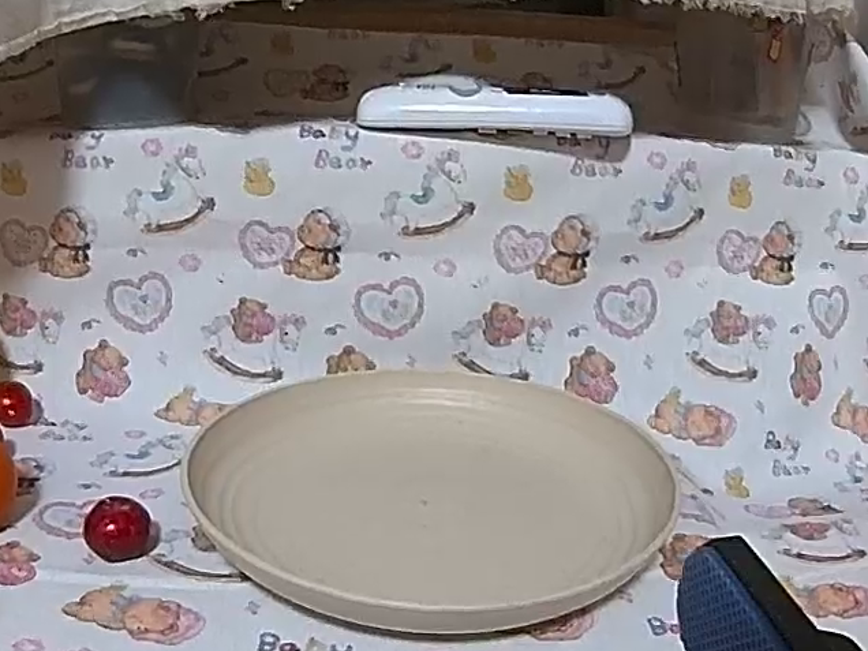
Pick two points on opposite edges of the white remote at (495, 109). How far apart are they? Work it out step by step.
Actual size: about 14.0 cm
Edge pixels: (360, 99), (633, 120)
Size in pixels = sqrt((633 - 360)^2 + (120 - 99)^2) = 274 px
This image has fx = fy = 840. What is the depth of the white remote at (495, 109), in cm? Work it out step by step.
Depth = focal length * actual size / size in pixels = 840 * 14.0 / 274 = 42.9 cm
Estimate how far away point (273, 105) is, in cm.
50.1
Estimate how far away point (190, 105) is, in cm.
45.5
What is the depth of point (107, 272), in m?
0.438
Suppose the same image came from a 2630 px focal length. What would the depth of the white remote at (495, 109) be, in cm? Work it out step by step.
Depth = focal length * actual size / size in pixels = 2630 * 14.0 / 274 = 134.4 cm
